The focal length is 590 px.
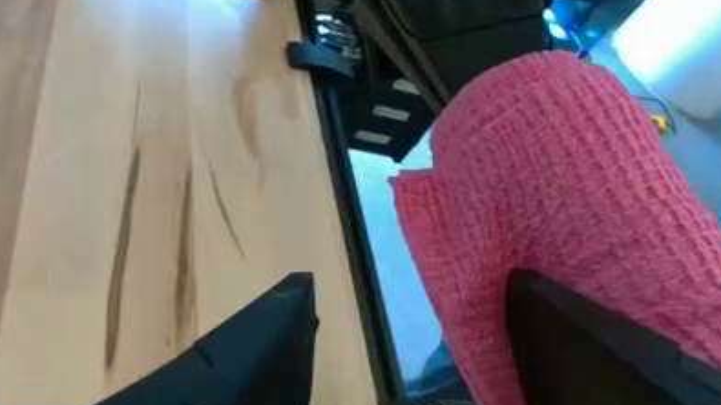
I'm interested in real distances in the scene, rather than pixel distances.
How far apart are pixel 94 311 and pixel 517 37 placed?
0.229 metres

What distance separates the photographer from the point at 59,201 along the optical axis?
0.296 meters

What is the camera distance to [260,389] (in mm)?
68

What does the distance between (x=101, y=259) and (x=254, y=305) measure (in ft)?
0.759

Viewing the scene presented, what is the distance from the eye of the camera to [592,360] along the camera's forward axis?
7.4cm

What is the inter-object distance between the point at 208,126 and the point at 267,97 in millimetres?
60

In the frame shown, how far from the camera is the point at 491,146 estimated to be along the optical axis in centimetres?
11.6

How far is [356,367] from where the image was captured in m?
0.326

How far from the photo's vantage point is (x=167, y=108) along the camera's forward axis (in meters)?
0.367

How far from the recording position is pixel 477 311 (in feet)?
0.362

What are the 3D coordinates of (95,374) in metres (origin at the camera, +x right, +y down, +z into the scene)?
(-0.117, 0.076, 0.258)

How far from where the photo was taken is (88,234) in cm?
29.3

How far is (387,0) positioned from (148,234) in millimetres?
221

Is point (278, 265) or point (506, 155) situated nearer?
point (506, 155)

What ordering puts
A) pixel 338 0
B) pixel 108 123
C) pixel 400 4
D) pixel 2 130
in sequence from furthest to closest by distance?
pixel 338 0, pixel 108 123, pixel 2 130, pixel 400 4

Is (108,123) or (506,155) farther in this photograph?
(108,123)

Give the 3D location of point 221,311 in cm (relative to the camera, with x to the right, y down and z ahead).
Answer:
(-7.2, 5.6, 30.6)
